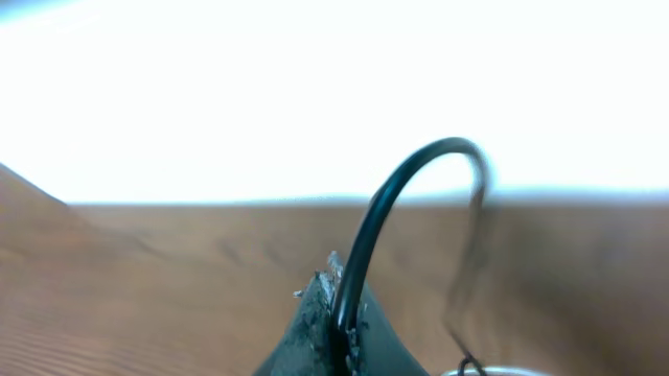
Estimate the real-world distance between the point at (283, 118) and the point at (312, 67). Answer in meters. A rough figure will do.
0.09 m
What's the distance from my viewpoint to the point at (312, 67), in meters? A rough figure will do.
0.39 m
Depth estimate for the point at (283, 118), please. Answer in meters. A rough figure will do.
0.46 m
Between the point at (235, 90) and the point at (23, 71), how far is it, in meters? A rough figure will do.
0.32 m
